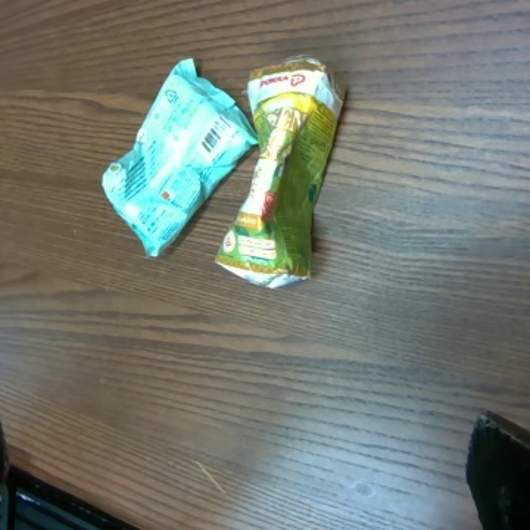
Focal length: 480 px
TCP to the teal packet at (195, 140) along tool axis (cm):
27
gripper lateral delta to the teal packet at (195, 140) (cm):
left 3
